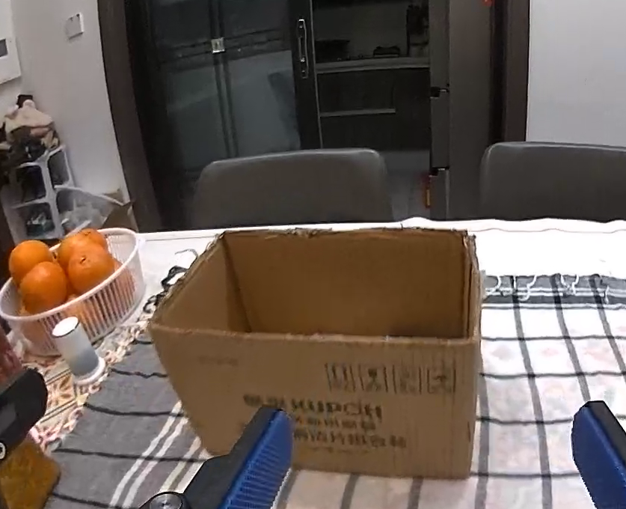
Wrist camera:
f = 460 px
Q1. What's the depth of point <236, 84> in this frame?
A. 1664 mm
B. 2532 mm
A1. A

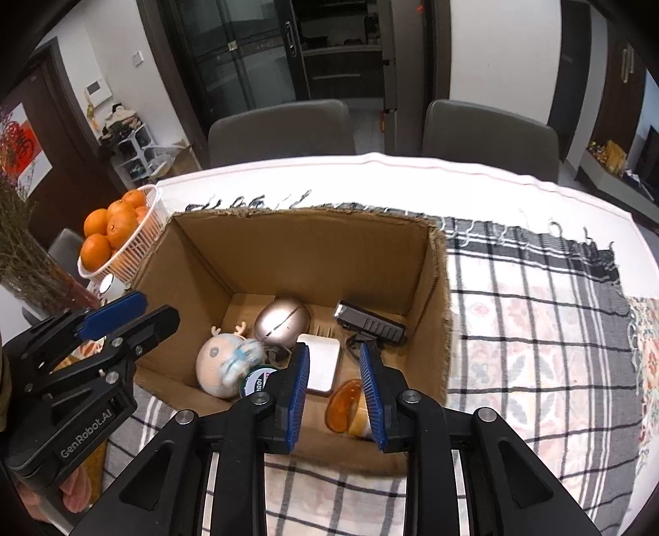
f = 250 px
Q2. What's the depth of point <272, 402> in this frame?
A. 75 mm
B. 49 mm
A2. A

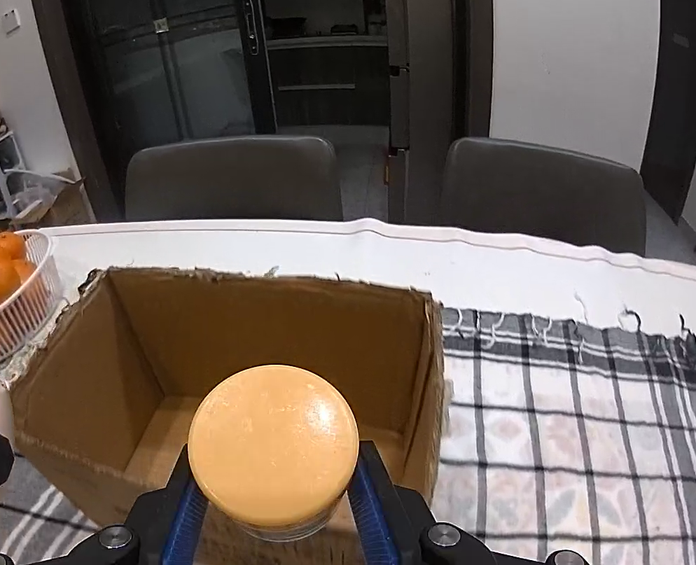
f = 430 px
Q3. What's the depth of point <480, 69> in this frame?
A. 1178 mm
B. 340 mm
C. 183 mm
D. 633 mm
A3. A

